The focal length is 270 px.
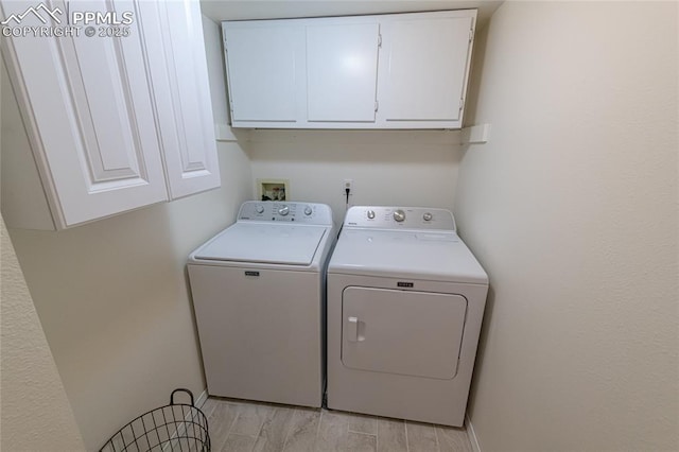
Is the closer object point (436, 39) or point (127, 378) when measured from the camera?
point (127, 378)

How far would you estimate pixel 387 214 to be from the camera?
77.0 inches

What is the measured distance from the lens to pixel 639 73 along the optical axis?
0.66 metres

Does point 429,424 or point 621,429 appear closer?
point 621,429

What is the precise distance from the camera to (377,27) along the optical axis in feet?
5.12

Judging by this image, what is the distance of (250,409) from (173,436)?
16.9 inches

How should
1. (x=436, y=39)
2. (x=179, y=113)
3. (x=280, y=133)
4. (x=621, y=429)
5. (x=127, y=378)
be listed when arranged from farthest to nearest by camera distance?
(x=280, y=133) → (x=436, y=39) → (x=127, y=378) → (x=179, y=113) → (x=621, y=429)

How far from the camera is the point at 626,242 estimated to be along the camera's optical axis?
0.68m

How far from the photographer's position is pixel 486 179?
5.00 feet

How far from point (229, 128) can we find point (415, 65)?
126cm

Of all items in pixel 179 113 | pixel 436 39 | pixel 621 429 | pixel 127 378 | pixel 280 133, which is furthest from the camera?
pixel 280 133

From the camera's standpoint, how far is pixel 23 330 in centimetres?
51

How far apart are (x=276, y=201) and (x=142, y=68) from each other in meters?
1.41

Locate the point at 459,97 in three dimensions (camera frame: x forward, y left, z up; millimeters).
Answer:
(1624, -715, 766)

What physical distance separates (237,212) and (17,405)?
1611 mm

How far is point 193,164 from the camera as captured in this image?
1056 mm

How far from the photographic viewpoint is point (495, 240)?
138 centimetres

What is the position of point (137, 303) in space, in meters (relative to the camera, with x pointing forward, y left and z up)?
(1.22, 0.90, -0.35)

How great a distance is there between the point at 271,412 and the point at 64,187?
5.51 ft

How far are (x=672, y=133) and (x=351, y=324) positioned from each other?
51.2 inches

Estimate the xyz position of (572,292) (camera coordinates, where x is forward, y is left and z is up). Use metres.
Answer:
(0.85, -0.73, -0.21)

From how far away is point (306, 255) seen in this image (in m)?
1.48

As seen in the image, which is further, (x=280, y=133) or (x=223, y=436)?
(x=280, y=133)
